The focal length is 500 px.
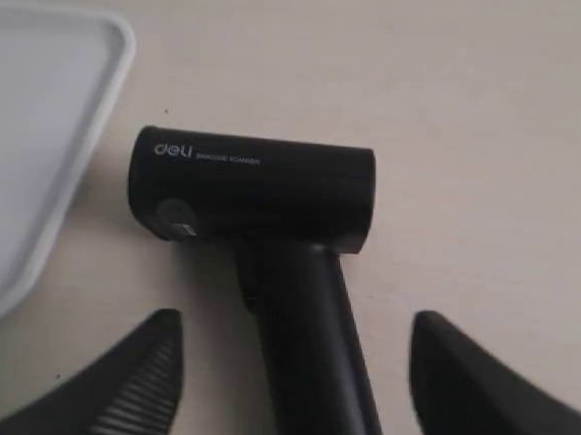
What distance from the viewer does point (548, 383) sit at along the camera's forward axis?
0.213 m

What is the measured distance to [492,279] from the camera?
9.12 inches

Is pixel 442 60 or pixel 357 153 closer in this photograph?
pixel 357 153

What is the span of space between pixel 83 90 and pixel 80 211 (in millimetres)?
80

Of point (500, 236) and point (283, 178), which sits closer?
point (283, 178)

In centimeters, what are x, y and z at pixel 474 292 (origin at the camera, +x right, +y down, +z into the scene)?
(8.4, 3.4, 22.9)

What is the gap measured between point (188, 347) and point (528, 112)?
0.212 metres

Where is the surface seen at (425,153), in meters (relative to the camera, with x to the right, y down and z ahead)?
(0.071, -0.034, 0.261)

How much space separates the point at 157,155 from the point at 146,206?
21mm

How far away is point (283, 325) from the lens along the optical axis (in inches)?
7.32

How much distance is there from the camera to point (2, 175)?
272mm

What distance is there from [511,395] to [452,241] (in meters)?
0.166

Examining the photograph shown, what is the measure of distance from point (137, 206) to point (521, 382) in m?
0.154

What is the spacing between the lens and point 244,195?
7.52 inches

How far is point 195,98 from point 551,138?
0.637 feet

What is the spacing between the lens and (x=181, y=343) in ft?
0.399

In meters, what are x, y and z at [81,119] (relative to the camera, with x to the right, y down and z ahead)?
(-0.118, -0.055, 0.284)

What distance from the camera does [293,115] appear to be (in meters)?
0.277

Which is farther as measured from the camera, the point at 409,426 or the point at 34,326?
the point at 34,326

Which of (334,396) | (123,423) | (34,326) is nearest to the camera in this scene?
(123,423)

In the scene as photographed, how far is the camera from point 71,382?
8.5 centimetres

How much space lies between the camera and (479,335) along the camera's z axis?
22.2 centimetres

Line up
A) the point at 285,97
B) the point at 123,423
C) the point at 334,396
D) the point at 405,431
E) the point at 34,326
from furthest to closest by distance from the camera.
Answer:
the point at 285,97 → the point at 34,326 → the point at 405,431 → the point at 334,396 → the point at 123,423
